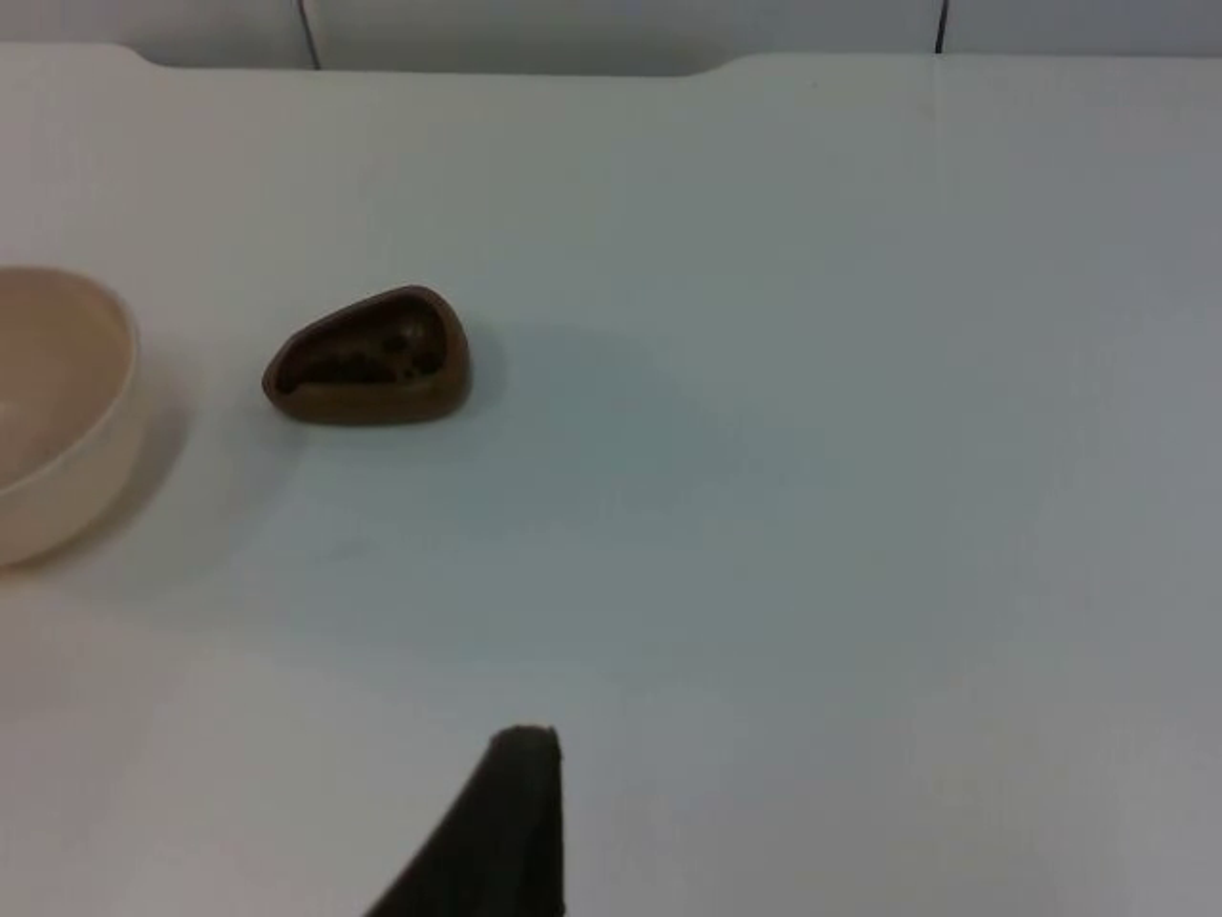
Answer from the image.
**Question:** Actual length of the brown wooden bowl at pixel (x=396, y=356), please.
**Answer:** 0.090 meters

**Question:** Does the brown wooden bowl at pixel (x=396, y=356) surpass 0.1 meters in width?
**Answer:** no

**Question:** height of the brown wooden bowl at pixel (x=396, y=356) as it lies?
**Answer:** 0.036 meters

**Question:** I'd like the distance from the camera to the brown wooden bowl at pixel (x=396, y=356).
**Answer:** 0.532 meters

